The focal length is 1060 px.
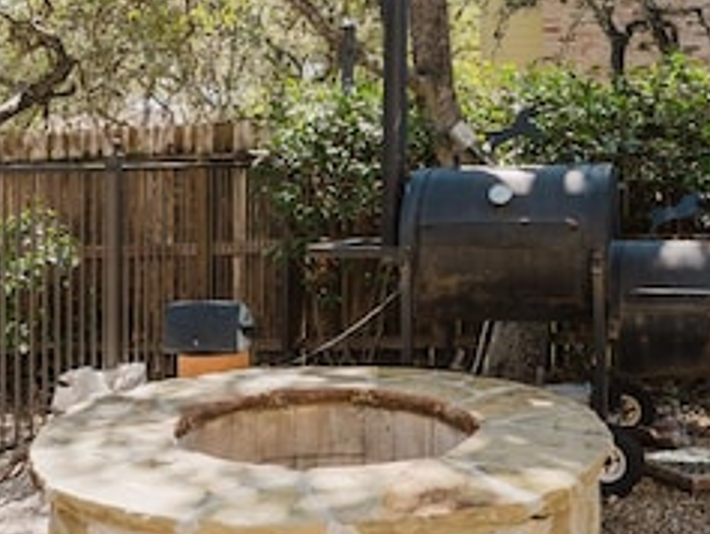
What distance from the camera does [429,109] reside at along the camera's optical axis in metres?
6.22

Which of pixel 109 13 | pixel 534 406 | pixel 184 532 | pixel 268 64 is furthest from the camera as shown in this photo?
pixel 268 64

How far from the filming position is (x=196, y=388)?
429 centimetres

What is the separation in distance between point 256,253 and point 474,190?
106 inches

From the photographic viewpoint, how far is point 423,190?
4.72 metres

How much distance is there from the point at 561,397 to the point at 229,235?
10.7ft

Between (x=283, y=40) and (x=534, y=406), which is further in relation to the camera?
(x=283, y=40)

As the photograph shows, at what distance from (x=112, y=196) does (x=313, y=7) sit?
3.84 m

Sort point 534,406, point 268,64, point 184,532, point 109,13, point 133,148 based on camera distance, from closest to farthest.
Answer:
point 184,532, point 534,406, point 133,148, point 109,13, point 268,64

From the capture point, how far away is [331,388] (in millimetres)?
4249

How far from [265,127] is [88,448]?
386 cm

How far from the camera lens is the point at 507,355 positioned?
233 inches

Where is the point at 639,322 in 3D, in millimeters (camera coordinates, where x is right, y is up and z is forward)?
(1216, -231, 4498)

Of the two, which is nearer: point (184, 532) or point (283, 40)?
point (184, 532)

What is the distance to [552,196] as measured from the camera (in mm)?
4552

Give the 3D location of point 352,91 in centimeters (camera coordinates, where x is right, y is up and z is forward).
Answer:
(-1, 115, 689)

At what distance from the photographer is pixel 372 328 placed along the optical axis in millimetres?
6779

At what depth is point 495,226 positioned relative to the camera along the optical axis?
4.56m

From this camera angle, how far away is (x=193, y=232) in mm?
7167

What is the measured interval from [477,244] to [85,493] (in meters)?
2.19

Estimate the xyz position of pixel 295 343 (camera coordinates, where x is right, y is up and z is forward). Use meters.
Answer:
(-0.38, -0.48, 7.05)

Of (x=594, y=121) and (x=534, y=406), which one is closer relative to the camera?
(x=534, y=406)

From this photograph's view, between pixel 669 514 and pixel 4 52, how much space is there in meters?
11.1
